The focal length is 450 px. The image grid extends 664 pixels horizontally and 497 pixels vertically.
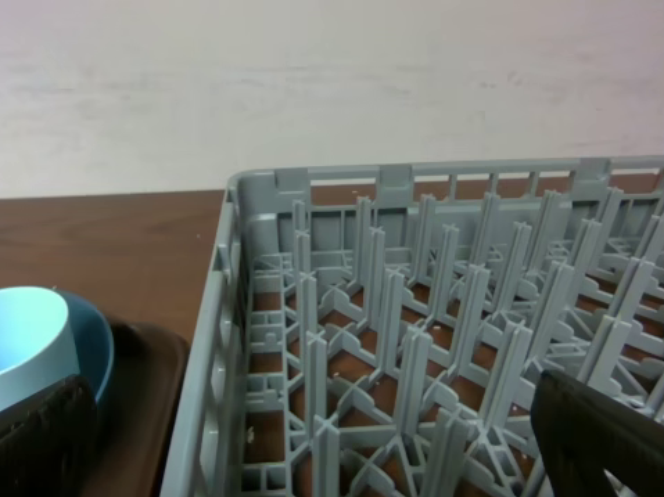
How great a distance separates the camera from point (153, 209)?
0.556m

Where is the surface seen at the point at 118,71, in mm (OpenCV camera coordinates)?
(-255, -212, 518)

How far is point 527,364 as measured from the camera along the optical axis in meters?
0.316

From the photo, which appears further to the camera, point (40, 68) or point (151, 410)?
point (40, 68)

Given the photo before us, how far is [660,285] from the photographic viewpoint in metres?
0.420

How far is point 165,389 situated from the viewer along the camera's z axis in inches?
12.04

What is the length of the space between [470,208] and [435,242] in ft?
0.150

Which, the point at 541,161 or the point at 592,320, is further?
the point at 541,161

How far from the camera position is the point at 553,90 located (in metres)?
0.596

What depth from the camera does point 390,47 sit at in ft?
1.787

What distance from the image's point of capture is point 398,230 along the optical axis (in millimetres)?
431

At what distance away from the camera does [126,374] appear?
0.316 m

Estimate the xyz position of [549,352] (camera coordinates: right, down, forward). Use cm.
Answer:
(15.5, 7.4, 33.0)

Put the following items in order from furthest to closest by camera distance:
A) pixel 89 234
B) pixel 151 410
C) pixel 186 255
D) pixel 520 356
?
pixel 89 234, pixel 186 255, pixel 151 410, pixel 520 356

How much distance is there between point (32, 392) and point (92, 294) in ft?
0.663

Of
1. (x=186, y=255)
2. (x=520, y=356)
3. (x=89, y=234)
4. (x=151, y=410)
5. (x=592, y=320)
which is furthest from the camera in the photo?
(x=89, y=234)

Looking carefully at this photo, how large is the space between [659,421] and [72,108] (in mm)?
638

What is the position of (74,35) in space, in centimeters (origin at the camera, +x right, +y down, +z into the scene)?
(-29.6, -24.5, 49.3)

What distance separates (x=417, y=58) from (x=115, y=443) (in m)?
0.514

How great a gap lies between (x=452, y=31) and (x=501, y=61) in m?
0.076

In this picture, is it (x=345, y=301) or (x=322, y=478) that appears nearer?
(x=322, y=478)

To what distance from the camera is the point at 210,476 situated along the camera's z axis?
0.175m

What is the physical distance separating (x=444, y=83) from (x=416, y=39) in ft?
0.218
